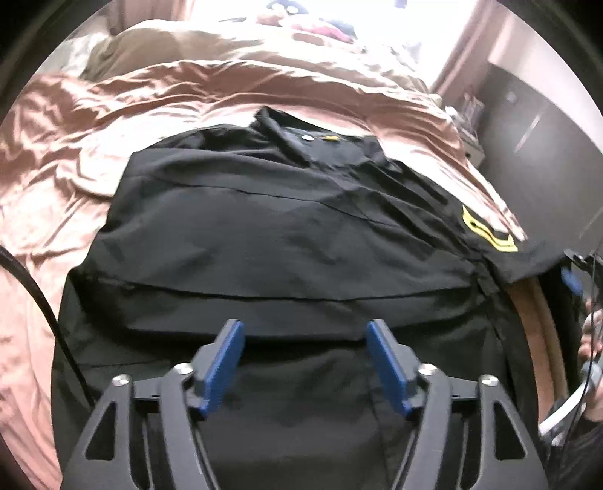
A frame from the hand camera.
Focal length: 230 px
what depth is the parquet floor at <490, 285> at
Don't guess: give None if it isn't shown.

None

Compute the norm of the vector from the yellow emblem at <486, 230> to point <292, 401>. Don't guess: give None if it isn't shown.

18.1 in

Tell me the distance from the viewpoint to the black garment at <286, 234>. Don't guess: give None if it isn't shown.

8.4 in

What's the camera depth reading for point <106, 294>?

5.2 in

Next, the distance between point <297, 132> and point <147, 320>.

14.1 in

